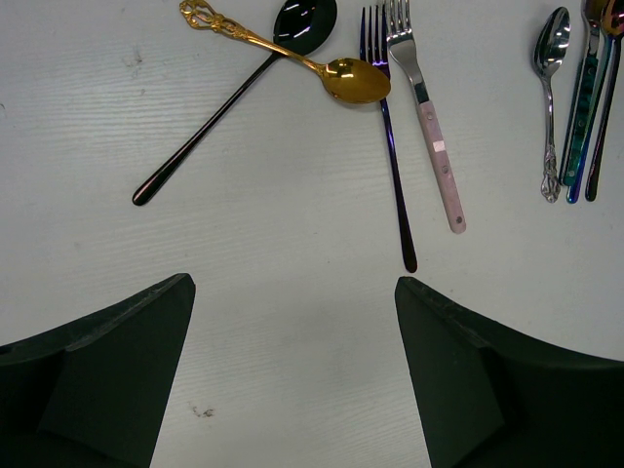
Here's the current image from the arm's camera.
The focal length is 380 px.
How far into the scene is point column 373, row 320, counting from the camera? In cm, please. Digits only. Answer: 32.7
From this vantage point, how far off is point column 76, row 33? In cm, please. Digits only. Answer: 25.9
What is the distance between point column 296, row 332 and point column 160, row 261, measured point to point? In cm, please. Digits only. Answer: 12.1
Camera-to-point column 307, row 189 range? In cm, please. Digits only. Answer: 30.3
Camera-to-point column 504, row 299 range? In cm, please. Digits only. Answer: 35.2
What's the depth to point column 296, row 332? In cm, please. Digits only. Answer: 31.3
